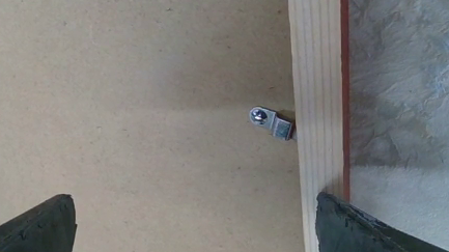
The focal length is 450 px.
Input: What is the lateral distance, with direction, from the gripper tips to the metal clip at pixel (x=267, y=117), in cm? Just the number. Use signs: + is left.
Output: -2.6
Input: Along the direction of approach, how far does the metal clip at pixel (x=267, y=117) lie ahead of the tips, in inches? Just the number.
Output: 1.2
